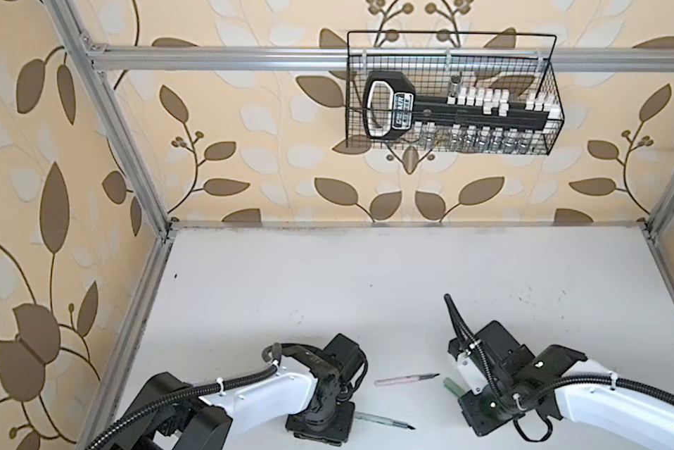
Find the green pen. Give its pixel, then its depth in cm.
(380, 420), 91.3 cm
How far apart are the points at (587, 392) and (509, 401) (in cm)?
10.2
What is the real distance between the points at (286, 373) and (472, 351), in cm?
25.0
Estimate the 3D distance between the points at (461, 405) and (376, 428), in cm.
20.4
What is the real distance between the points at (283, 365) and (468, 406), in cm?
29.7
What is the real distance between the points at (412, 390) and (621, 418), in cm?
46.8
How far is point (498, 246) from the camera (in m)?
1.214
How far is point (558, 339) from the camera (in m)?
1.016
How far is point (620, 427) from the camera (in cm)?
53.8
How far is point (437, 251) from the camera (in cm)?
124.4
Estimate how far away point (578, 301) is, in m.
1.088
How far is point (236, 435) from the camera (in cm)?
53.9
